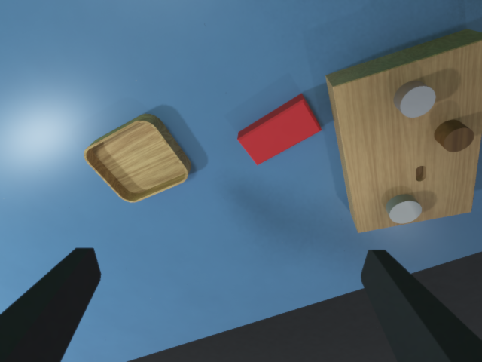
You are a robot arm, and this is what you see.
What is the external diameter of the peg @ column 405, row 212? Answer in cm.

Approx. 2.1 cm

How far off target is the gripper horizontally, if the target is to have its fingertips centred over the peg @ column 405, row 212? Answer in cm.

Approx. 12.1 cm

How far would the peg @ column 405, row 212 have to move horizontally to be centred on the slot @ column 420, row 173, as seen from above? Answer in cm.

Approx. 2.8 cm

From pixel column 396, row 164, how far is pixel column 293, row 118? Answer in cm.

Approx. 7.5 cm

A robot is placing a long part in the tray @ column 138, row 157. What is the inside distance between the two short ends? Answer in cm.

Approx. 6.4 cm

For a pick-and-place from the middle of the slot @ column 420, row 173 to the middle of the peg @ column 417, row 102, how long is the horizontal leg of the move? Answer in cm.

Approx. 5.7 cm

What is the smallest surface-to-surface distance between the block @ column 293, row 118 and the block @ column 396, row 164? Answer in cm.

Approx. 1.0 cm

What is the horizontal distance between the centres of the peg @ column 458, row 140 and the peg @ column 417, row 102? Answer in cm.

Approx. 3.6 cm

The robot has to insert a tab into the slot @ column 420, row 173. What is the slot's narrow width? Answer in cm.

Approx. 0.6 cm

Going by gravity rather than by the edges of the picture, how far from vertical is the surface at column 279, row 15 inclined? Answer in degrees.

Approx. 90 deg

